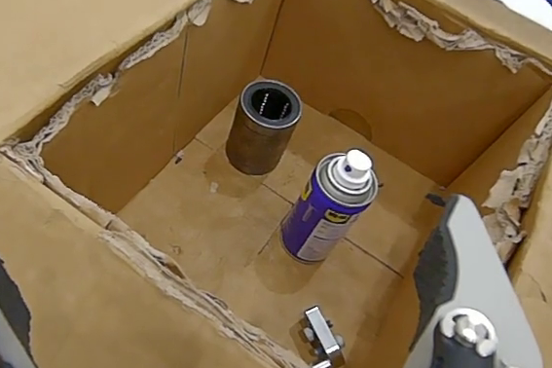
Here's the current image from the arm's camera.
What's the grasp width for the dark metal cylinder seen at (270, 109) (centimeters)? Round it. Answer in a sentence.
The dark metal cylinder seen at (270, 109) is approximately 5 centimetres in width.

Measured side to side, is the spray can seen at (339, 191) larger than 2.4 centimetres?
Yes.

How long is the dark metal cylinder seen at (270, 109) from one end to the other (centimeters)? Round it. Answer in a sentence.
Judging from the image, the dark metal cylinder seen at (270, 109) is about 8 centimetres long.

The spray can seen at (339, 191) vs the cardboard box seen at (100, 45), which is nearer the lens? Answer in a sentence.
Of the spray can seen at (339, 191) and the cardboard box seen at (100, 45), the shallower in depth is the cardboard box.

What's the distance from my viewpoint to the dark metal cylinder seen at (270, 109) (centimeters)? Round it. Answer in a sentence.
The distance from the camera to the dark metal cylinder seen at (270, 109) is 40 centimetres.

